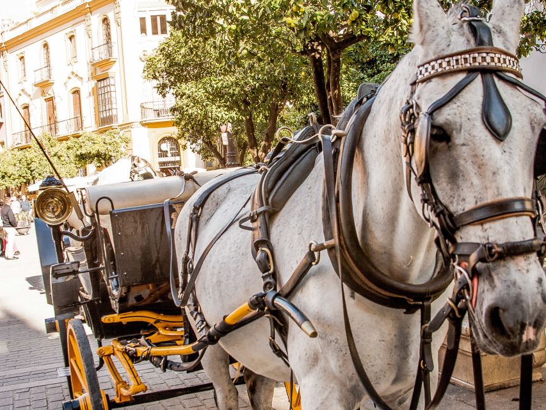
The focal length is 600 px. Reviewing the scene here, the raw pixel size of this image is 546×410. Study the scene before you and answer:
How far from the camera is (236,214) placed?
3.10 meters

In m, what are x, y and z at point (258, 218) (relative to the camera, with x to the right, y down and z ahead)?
(-0.06, 0.06, 2.45)

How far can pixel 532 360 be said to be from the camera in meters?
1.68

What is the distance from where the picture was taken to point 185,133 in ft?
70.5

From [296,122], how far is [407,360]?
18532mm

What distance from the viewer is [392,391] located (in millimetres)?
2076

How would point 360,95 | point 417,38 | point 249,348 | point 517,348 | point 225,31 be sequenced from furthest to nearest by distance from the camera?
point 225,31 > point 249,348 > point 360,95 > point 417,38 > point 517,348

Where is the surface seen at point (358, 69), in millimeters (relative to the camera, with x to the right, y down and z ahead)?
(2330, -3676, 16126)

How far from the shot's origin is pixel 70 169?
35.1 m

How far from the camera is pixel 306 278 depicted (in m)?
2.14

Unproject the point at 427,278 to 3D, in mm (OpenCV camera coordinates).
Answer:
(530, 251, 2028)

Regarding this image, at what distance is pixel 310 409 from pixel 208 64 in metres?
18.9

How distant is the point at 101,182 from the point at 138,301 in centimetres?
238

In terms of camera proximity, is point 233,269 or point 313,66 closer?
point 233,269

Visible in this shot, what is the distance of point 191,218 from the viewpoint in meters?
3.49

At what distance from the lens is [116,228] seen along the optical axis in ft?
13.0

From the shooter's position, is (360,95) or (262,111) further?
(262,111)

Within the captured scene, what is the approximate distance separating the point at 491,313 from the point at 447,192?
1.05 feet

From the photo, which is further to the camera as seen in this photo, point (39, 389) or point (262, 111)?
point (262, 111)

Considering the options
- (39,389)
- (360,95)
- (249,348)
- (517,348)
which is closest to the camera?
(517,348)

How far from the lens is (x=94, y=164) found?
32.8 m

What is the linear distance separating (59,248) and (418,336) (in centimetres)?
372

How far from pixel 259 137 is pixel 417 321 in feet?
76.7
